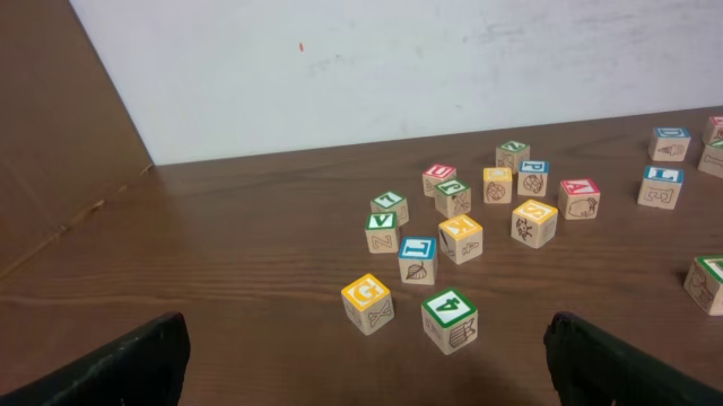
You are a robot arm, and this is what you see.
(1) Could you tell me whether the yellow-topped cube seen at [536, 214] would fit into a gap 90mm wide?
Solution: yes
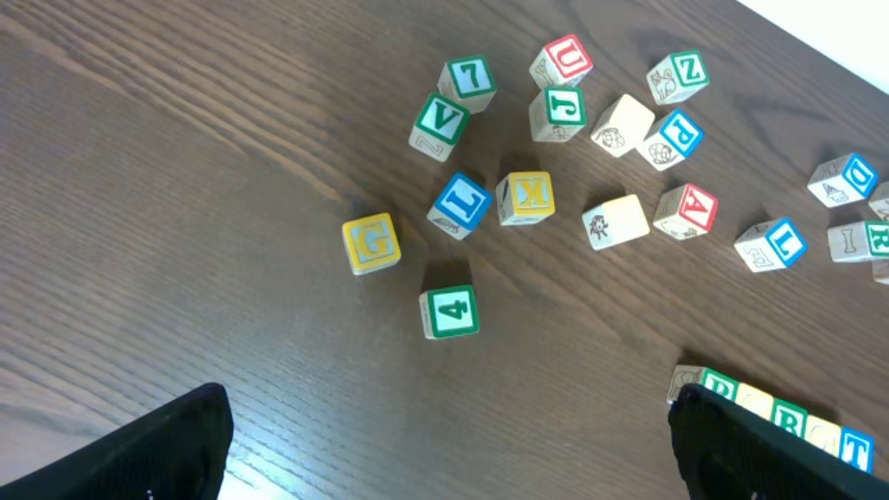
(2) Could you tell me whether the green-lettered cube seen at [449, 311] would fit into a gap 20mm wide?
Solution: no
